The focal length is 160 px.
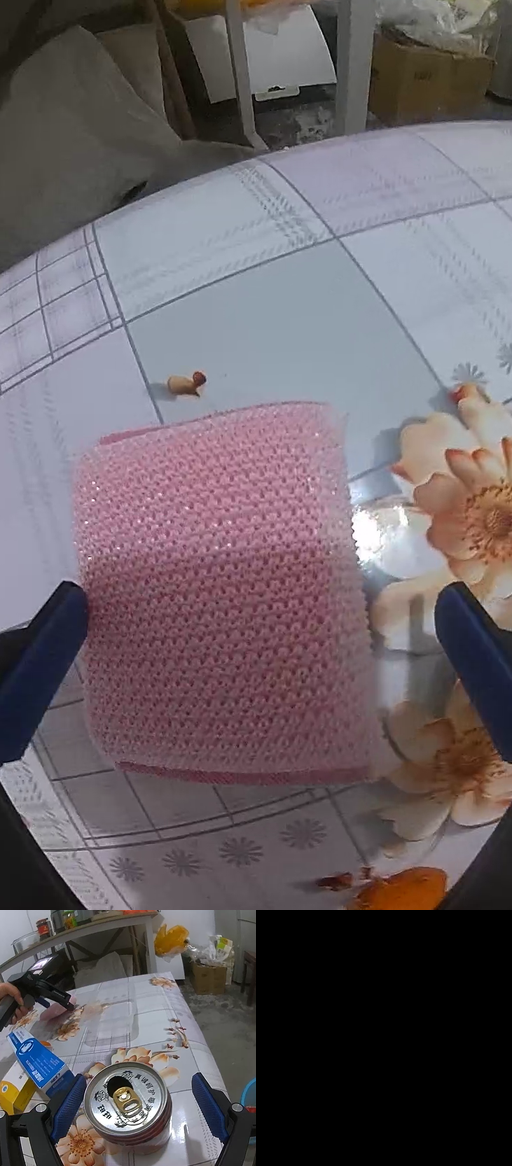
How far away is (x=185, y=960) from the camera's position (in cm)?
138.7

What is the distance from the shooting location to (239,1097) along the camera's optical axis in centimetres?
54.5

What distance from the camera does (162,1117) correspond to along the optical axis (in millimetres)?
87

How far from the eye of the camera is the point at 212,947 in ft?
4.578

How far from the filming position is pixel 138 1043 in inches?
10.44

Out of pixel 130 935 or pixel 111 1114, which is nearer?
pixel 111 1114

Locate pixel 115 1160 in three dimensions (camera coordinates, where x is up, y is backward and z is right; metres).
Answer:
(-0.132, -0.131, -0.016)

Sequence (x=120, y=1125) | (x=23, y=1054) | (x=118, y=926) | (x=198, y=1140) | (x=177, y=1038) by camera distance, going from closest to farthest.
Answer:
(x=120, y=1125) → (x=198, y=1140) → (x=23, y=1054) → (x=177, y=1038) → (x=118, y=926)

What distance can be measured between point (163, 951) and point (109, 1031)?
1.443 meters

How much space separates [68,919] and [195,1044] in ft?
2.537

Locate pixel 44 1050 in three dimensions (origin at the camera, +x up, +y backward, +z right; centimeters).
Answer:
(-1.8, -20.0, -11.9)

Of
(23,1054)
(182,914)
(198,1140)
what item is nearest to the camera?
(198,1140)

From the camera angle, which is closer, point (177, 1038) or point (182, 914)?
point (177, 1038)

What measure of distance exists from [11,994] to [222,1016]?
118.6 cm

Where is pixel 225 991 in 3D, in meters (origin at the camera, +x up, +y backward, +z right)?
(0.446, -1.244, 0.926)

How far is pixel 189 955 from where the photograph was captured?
4.312 feet

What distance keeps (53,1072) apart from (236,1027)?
1.098 metres

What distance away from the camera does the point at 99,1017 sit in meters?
0.357

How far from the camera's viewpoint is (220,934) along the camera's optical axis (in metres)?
1.310

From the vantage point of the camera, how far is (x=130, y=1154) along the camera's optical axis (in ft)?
0.441

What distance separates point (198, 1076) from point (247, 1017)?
1.193 meters

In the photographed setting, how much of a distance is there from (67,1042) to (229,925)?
183.3cm
